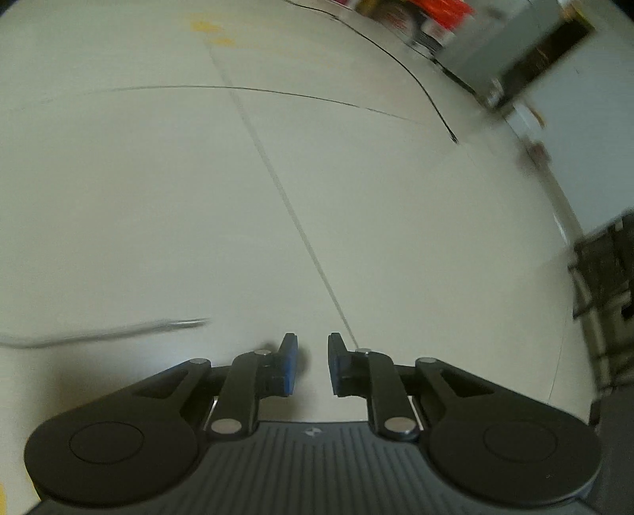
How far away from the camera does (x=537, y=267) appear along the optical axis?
0.514m

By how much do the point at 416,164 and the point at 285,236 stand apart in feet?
0.874

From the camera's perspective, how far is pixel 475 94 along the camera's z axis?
1488mm

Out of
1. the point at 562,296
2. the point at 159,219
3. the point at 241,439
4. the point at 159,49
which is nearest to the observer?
the point at 241,439

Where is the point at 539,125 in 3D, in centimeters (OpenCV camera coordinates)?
(231.3, -145.6, 206.9)

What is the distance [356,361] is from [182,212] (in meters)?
0.138

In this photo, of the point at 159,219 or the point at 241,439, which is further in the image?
the point at 159,219

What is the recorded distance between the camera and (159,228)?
0.159m

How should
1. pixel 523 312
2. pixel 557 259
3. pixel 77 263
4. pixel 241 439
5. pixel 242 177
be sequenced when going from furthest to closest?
pixel 557 259, pixel 523 312, pixel 242 177, pixel 77 263, pixel 241 439

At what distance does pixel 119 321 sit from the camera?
0.125 meters

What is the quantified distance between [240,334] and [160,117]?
18.4 centimetres

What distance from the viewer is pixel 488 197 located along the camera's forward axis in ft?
1.643

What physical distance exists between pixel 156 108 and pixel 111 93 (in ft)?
0.173

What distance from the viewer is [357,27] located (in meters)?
0.756

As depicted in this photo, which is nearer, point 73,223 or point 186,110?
point 73,223

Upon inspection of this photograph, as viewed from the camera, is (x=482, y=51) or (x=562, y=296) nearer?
(x=562, y=296)

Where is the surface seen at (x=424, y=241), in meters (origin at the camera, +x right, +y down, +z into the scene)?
(0.116, -0.027, 0.291)

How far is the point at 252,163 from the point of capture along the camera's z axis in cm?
21.9

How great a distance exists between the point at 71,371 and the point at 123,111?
197 millimetres

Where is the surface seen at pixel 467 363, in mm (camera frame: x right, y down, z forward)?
(148, 92, 246)

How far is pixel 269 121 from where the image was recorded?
0.839 ft

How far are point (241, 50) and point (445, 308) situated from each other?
399 millimetres

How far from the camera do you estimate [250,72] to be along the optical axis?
28.5cm
